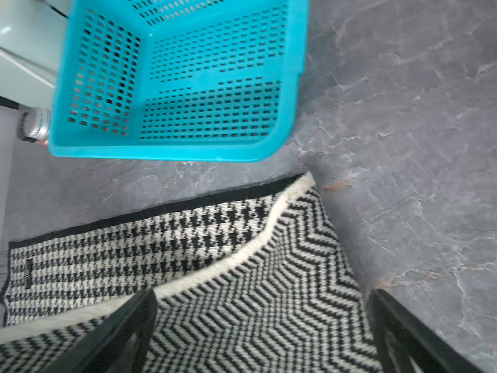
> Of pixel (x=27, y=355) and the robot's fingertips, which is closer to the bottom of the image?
pixel (x=27, y=355)
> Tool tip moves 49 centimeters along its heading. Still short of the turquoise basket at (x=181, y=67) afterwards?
no
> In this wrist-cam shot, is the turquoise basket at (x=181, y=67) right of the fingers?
no
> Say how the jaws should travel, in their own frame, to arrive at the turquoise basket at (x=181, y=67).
13.4 centimeters left, 7.3 centimeters up, 32.8 centimeters forward
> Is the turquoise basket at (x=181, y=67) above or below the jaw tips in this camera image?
above
